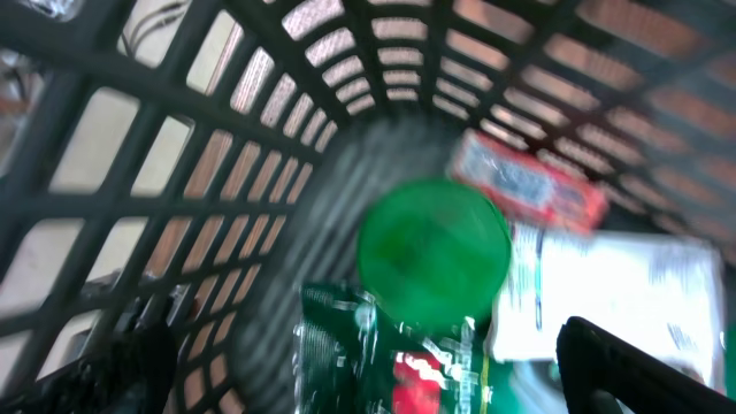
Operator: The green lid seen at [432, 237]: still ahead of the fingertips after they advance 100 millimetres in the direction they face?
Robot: No.
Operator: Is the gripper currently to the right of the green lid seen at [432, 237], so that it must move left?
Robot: No.
